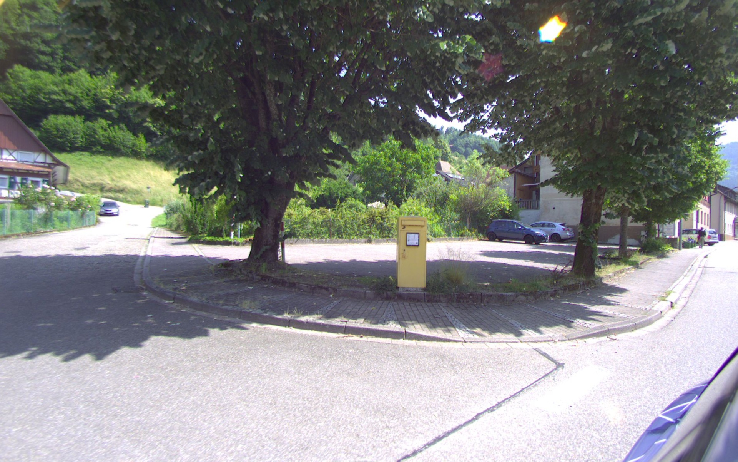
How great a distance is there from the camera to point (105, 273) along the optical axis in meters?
8.35

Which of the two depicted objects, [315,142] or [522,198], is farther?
[522,198]

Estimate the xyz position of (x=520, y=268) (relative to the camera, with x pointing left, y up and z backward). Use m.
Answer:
(-4.57, -1.17, -11.13)

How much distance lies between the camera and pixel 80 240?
1544cm

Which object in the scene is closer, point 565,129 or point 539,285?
point 539,285

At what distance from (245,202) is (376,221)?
40.7 feet

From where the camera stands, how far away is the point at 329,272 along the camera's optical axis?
8.43 metres

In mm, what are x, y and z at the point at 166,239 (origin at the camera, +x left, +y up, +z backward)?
(8535, -539, -16506)

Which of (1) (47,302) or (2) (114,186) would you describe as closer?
(1) (47,302)

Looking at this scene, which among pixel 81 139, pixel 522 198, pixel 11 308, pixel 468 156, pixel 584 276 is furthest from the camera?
pixel 81 139

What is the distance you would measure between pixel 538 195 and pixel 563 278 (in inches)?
1159

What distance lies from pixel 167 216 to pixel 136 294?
24.7 metres

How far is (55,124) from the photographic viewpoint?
215 ft

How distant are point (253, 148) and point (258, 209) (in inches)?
52.7

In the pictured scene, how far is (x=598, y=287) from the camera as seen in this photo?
8.70 meters

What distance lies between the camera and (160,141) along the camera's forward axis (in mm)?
7360

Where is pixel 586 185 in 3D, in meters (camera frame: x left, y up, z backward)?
(-4.95, 0.87, -8.50)

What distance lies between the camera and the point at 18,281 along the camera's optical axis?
735 centimetres

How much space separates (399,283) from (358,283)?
0.79 m

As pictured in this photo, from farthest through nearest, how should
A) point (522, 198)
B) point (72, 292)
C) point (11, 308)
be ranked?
point (522, 198), point (72, 292), point (11, 308)

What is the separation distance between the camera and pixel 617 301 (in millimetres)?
7341

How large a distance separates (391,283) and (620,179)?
18.9 ft

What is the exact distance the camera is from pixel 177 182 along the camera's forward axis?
25.8 feet
